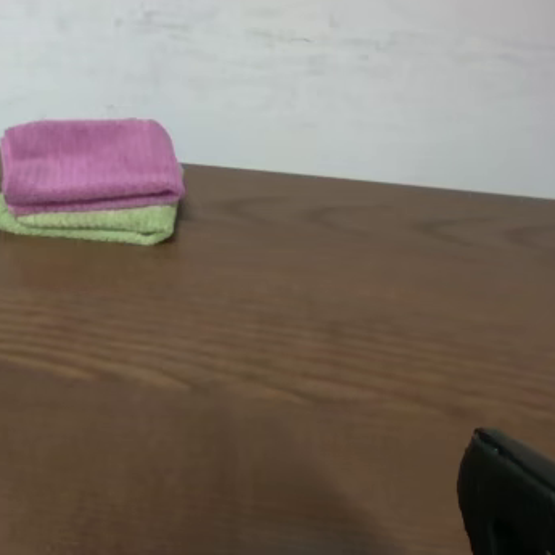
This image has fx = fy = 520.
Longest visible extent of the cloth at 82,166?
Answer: 151 millimetres
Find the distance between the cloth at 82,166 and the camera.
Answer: 467 millimetres
